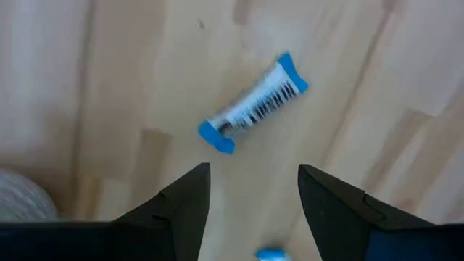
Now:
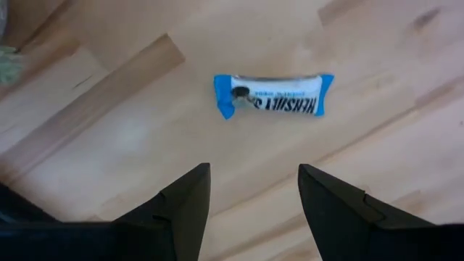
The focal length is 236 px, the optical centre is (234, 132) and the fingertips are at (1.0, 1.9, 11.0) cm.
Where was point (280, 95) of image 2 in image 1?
[255, 104]
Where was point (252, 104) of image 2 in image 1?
[240, 128]
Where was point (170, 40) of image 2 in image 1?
[150, 131]
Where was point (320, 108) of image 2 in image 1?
[301, 83]
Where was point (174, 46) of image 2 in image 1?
[155, 132]
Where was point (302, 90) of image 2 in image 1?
[270, 86]
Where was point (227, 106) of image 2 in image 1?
[224, 144]
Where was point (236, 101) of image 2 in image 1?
[228, 136]
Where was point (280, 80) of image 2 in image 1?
[250, 89]
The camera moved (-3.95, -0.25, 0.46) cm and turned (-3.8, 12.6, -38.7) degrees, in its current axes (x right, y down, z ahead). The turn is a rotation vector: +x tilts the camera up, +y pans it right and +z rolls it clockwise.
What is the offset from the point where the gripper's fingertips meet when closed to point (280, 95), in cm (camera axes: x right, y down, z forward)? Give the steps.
Same point in image 1: (255, 104)
Lens distortion: small
Without the rotation = (255, 104) rotated by (3.8, -12.6, 38.7) degrees = (225, 92)
Parallax in x = 225 − 280 = -55 px
Pixels from centre = 225 − 234 = -9 px
Depth = (focal length × move right − pixels from centre × move ahead) / parallax = (236 × (-3.95) − (-9) × 0.46) / (-55) = (-932.2 − (-4.14)) / (-55) = -928.06 / (-55) = 16.9 cm
Right of the camera = (x − centre x) × depth / focal length = (280 − 234) × 16.9 / 236 = 3.3 cm
Down from the camera = (y − centre y) × depth / focal length = (95 − 132) × 16.9 / 236 = -2.6 cm
Offset = (right, down, depth) − fingertips = (3.3, -2.6, 16.9) − (1.0, 1.9, 11.0) = (2.3, -4.5, 5.9) cm
Would the fingertips close on that exact spot? no
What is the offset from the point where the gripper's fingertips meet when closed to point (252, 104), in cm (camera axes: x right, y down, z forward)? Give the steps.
Same point in image 1: (240, 128)
Lens distortion: small
Without the rotation = (240, 128) rotated by (3.8, -12.6, 38.7) degrees = (198, 101)
Parallax in x = 198 − 252 = -54 px
Pixels from centre = 198 − 234 = -36 px
Depth = (focal length × move right − pixels from centre × move ahead) / parallax = (236 × (-3.95) − (-36) × 0.46) / (-54) = (-932.2 − (-16.56)) / (-54) = -915.64 / (-54) = 17.0 cm
Right of the camera = (x − centre x) × depth / focal length = (252 − 234) × 17.0 / 236 = 1.3 cm
Down from the camera = (y − centre y) × depth / focal length = (104 − 132) × 17.0 / 236 = -2.0 cm
Offset = (right, down, depth) − fingertips = (1.3, -2.0, 17.0) − (1.0, 1.9, 11.0) = (0.3, -3.9, 6.0) cm
Would the fingertips close on that exact spot? no
